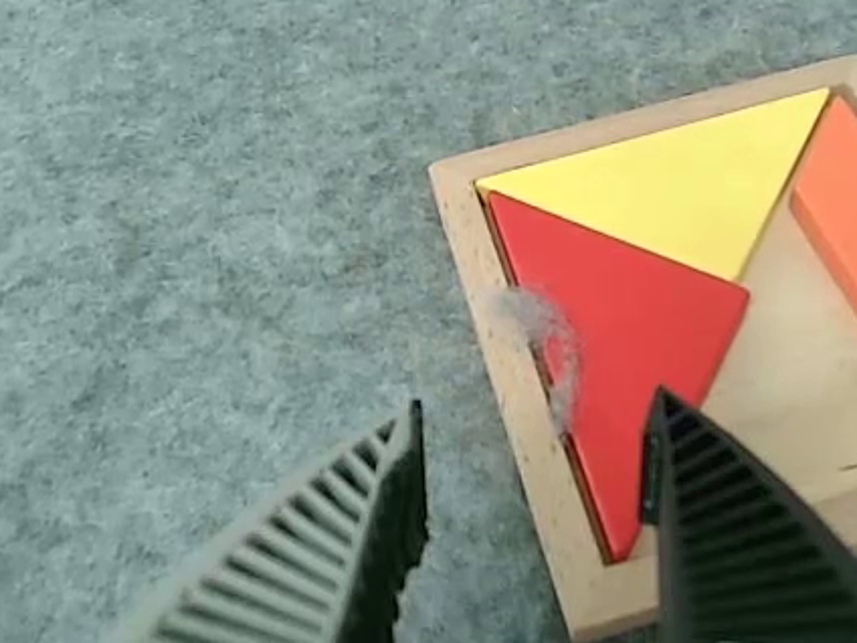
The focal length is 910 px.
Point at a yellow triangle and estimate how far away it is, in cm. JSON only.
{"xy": [688, 191], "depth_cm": 22.3}
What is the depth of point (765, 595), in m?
0.09
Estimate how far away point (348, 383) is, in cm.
21.1
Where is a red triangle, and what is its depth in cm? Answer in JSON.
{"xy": [653, 320], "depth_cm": 20.3}
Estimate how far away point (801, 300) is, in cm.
21.1
